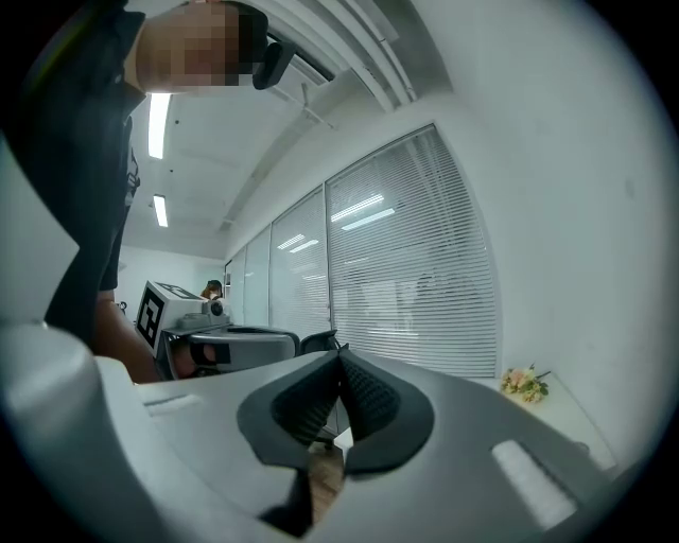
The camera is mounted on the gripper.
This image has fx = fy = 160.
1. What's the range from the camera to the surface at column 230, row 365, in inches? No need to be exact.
About 4 in from the camera.
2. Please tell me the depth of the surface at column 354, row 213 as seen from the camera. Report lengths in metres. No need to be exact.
Its depth is about 1.25 m.
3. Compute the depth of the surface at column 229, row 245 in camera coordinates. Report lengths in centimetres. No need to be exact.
393 cm from the camera.
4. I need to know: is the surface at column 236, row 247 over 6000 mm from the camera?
no
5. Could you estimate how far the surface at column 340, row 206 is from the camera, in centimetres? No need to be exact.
Estimated at 137 cm.
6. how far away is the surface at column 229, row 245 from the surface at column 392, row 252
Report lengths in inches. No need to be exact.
177 in or so.
